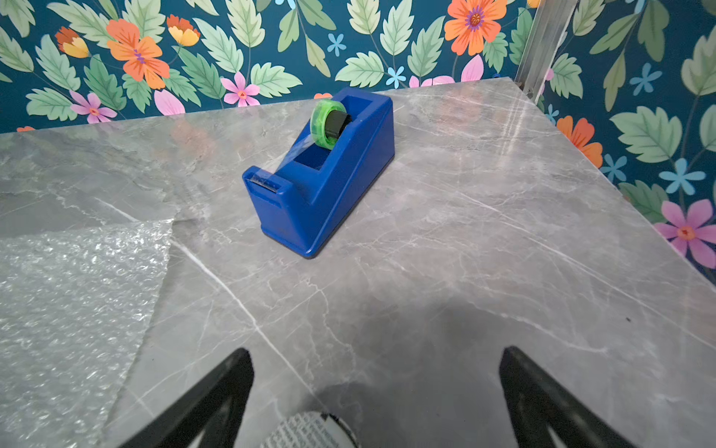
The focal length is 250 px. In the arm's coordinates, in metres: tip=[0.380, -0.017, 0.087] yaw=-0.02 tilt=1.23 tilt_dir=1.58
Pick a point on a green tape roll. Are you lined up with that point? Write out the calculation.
Green tape roll: at (326, 106)
Where the gripper would land if lowered straight down: (380, 403)
Offset right in the image: about -0.037 m
Offset up in the image: about 0.179 m
Image right, in the arm's axes = (cos(yaw), sin(yaw)) = (cos(-0.02), sin(-0.02)) = (1.000, -0.020)
Image up, in the arm's axes = (-sin(yaw), cos(yaw)) = (0.020, 1.000)
Move = offset right * image right + offset up * image up = -0.037 * (1.000, -0.020) + 0.179 * (0.020, 1.000) = (-0.033, 0.180) m
Goal = tip + move = (0.380, -0.017) + (-0.033, 0.180) = (0.347, 0.163) m
Distance to move = sqrt((-0.033)^2 + 0.180^2) = 0.183 m
Lined up (within 0.02 m)? 0.183 >= 0.02, so no
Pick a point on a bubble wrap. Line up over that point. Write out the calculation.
Bubble wrap: at (80, 282)
Where the gripper would land if lowered straight down: (380, 403)
Offset right in the image: about -0.258 m
Offset up in the image: about 0.081 m
Image right, in the arm's axes = (cos(yaw), sin(yaw)) = (cos(-0.02), sin(-0.02)) = (1.000, -0.020)
Image up, in the arm's axes = (-sin(yaw), cos(yaw)) = (0.020, 1.000)
Move = offset right * image right + offset up * image up = -0.258 * (1.000, -0.020) + 0.081 * (0.020, 1.000) = (-0.256, 0.086) m
Goal = tip + move = (0.380, -0.017) + (-0.256, 0.086) = (0.124, 0.069) m
Distance to move = sqrt((-0.256)^2 + 0.086^2) = 0.270 m
Lined up before moving (within 0.02 m)? 0.270 >= 0.02, so no
